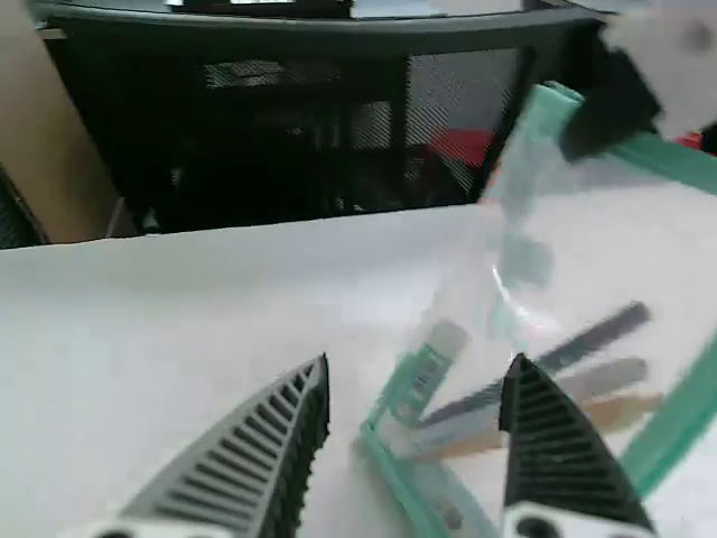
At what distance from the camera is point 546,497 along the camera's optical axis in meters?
0.084

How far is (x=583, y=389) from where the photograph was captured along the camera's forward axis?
0.211m

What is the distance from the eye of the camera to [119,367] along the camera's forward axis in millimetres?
360

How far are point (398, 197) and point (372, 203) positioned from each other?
0.107 feet

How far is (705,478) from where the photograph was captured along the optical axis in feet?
0.960

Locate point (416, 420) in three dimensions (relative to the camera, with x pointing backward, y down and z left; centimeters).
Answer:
(-27.0, 8.0, -3.0)

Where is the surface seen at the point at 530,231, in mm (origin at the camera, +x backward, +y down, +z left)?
(-233, -18, -78)

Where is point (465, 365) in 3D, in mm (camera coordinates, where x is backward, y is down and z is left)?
(-250, 47, -52)

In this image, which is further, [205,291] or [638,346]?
[205,291]

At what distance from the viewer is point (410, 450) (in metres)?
0.273

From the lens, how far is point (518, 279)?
23.6cm

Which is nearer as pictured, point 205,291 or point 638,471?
point 638,471

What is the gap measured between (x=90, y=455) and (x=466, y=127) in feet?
1.574

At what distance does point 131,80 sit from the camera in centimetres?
45.5

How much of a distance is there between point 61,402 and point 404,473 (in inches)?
9.04

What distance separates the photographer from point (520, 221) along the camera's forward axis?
237 mm

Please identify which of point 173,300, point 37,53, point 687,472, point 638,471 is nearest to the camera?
point 638,471

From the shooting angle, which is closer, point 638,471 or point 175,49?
point 638,471

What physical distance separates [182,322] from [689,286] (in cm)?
33.7

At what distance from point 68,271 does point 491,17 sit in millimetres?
439

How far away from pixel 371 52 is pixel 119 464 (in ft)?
1.223

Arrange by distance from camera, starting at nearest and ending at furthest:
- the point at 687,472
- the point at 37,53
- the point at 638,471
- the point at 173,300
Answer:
the point at 638,471, the point at 687,472, the point at 173,300, the point at 37,53

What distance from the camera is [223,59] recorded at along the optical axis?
1.436 ft
